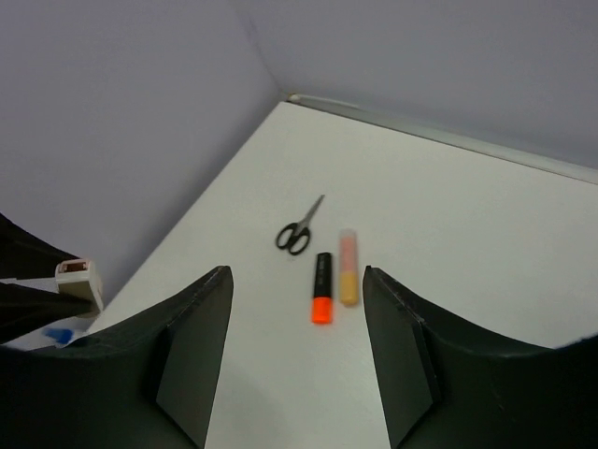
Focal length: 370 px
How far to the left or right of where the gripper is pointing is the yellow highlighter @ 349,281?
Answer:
0.073 m right
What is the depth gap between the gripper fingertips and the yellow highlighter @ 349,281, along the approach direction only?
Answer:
approx. 0.190 m
